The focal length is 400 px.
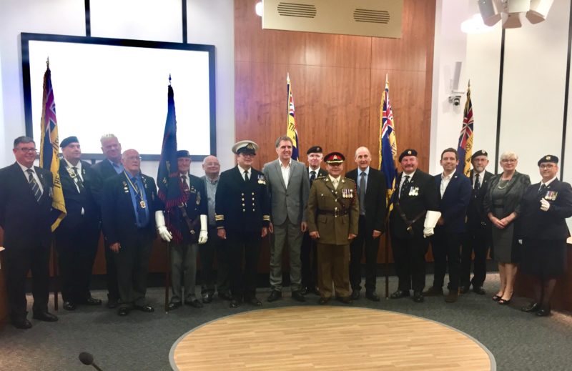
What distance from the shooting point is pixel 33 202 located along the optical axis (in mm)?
3631

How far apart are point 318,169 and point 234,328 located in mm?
2028

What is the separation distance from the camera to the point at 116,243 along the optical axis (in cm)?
384

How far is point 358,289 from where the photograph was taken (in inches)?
175

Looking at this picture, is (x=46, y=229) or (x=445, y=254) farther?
(x=445, y=254)

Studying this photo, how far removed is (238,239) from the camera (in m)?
4.12

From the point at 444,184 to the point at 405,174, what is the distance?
19.0 inches

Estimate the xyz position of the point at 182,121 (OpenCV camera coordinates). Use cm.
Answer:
(-144, -89, 560)

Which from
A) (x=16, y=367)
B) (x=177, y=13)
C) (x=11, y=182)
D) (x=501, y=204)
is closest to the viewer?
(x=16, y=367)

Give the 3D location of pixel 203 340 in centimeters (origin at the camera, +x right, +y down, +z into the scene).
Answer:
(-68, 128, 330)

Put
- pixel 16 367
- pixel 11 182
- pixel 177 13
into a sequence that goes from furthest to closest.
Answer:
1. pixel 177 13
2. pixel 11 182
3. pixel 16 367

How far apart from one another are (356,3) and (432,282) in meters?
3.62

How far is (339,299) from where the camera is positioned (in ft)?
14.2

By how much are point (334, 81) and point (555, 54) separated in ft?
13.9

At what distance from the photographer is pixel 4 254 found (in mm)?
3633

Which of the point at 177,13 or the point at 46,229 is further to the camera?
the point at 177,13

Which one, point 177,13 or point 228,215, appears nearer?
point 228,215

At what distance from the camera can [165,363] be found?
2.90m

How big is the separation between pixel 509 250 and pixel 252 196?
283 centimetres

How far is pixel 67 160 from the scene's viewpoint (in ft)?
13.6

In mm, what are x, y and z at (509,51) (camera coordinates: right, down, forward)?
(3883, -2336, 6961)

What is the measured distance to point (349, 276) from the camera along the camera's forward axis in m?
4.53

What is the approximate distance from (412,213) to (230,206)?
1945 mm
